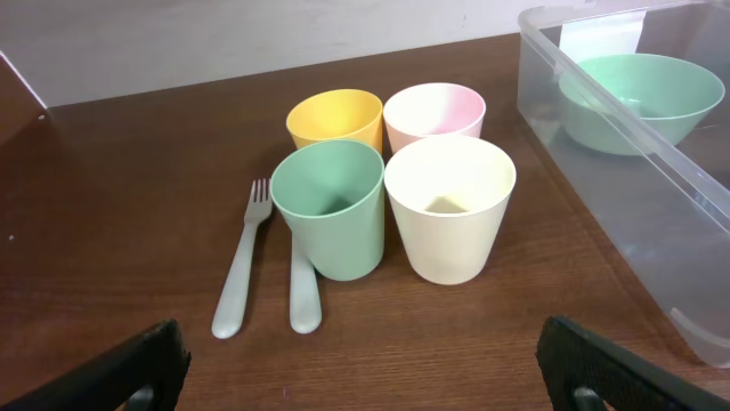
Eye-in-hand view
**In the actual world, pixel (144, 154) is how far from pixel (346, 154)?**
33.4cm

**Figure out whether pixel (242, 82) or pixel (346, 154) is nearer the camera.**
pixel (346, 154)

**Is pixel (10, 232) less than 20cm from the camera?**
no

**camera distance: pixel (144, 154) less than pixel (186, 98)?**
yes

**What's the camera's distance to pixel (513, 247)?**
28.1cm

**Tell me the distance from the viewpoint to pixel (526, 271).**
26.5cm

**How far do you reckon pixel (186, 98) is from pixel (513, 247)?**
52.9cm

